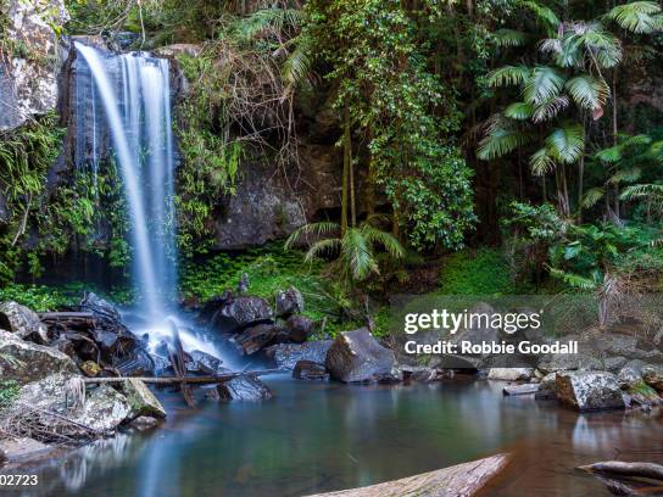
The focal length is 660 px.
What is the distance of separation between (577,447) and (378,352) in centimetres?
440

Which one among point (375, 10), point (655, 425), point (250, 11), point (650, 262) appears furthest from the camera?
point (250, 11)

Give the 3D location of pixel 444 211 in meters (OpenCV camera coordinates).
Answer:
(1.97, -0.65, 11.59)

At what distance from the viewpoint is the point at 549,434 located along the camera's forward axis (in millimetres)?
6728

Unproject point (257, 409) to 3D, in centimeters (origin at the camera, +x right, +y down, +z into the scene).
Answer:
(-89, 195, 795)

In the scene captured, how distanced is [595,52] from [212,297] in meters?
8.02

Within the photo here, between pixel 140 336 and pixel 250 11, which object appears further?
pixel 250 11

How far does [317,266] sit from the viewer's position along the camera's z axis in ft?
43.8

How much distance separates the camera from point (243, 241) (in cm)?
1365

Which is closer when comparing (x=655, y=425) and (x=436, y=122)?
(x=655, y=425)

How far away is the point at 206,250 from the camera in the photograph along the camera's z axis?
13203 mm

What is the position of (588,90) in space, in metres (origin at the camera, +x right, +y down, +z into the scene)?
(4.27, -2.63, 11.05)

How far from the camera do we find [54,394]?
6566 mm

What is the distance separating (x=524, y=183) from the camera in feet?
44.7

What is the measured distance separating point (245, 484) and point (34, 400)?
2614 millimetres

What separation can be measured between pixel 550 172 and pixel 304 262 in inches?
203

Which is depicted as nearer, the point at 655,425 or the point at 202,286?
the point at 655,425

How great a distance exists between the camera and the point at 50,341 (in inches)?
326

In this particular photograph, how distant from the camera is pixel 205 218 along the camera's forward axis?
13.3 meters

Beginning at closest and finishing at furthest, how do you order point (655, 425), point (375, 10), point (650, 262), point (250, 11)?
point (655, 425), point (650, 262), point (375, 10), point (250, 11)

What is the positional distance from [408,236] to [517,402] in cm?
474

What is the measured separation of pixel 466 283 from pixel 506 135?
2821 mm

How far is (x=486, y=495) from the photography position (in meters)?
4.79
